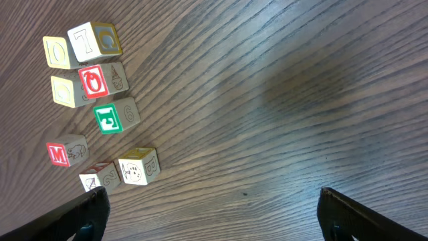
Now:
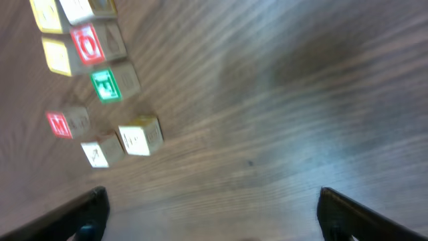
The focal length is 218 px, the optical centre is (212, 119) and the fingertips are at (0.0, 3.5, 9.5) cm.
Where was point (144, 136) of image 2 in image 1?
[142, 165]
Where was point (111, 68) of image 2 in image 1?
[114, 102]
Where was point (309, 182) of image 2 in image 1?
[302, 214]
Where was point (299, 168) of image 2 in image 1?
[291, 200]
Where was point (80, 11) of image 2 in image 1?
[90, 53]
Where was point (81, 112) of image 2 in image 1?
[80, 141]
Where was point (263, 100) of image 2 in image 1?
[256, 134]
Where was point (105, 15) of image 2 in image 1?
[110, 54]
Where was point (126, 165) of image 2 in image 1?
[121, 193]
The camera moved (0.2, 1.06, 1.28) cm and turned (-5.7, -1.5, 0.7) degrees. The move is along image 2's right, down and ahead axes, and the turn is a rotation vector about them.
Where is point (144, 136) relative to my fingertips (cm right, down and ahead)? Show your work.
In image 1: (142, 165)
Lens distortion: small
With the camera's turn undone = (142, 165) rotated by (5.7, 1.5, -0.7) degrees = (150, 143)
Parallax in y = 143 − 136 = 7 px, too small to triangulate
Depth by eye ≈ 21.6 cm
Right of the camera = (x − centre x) × depth / focal length = (144 − 212) × 21.6 / 218 = -6.7 cm
Down from the camera = (y − centre y) × depth / focal length = (136 − 119) × 21.6 / 218 = 1.7 cm
Offset = (right, down, depth) − fingertips = (-6.7, 1.7, 21.6) − (0.0, 3.5, 9.5) = (-6.7, -1.8, 12.1) cm
Between the fingers? no
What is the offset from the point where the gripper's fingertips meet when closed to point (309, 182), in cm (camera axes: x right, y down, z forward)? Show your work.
In image 1: (302, 214)
Lens distortion: small
With the camera's turn undone = (302, 214) rotated by (5.7, 1.5, -0.7) degrees = (306, 189)
Parallax in y = 189 − 182 = 7 px, too small to triangulate
Depth by eye ≈ 20.6 cm
Right of the camera = (x − centre x) × depth / focal length = (309 − 212) × 20.6 / 218 = 9.2 cm
Down from the camera = (y − centre y) × depth / focal length = (182 − 119) × 20.6 / 218 = 6.0 cm
Offset = (right, down, depth) − fingertips = (9.2, 6.0, 20.6) − (0.0, 3.5, 9.5) = (9.2, 2.5, 11.1) cm
Between the fingers? no
